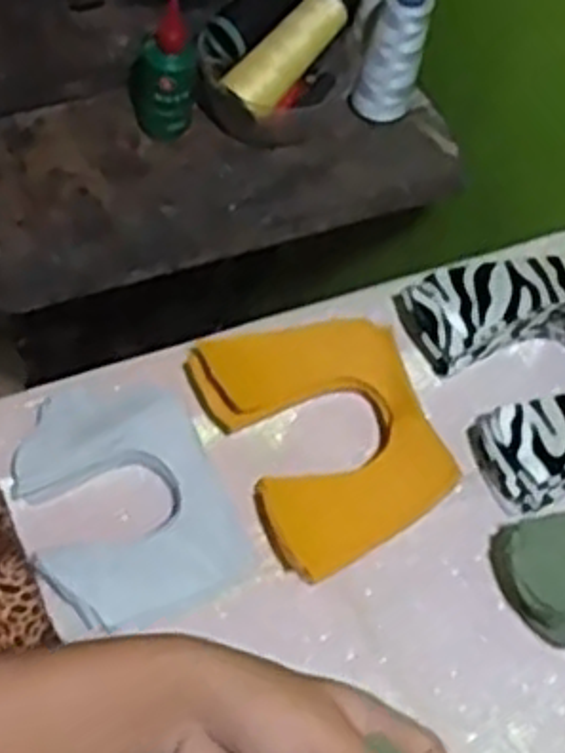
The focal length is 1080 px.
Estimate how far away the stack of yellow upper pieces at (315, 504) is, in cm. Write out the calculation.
Opposite edges: (214, 338), (333, 574)
True size ≈ 16.4 cm
Size in the image = √((333 − 214)² + (574 − 338)²) = 264 px
Depth = focal length × true size ÷ size in the image = 1080 × 16.4 ÷ 264 = 67.1 cm
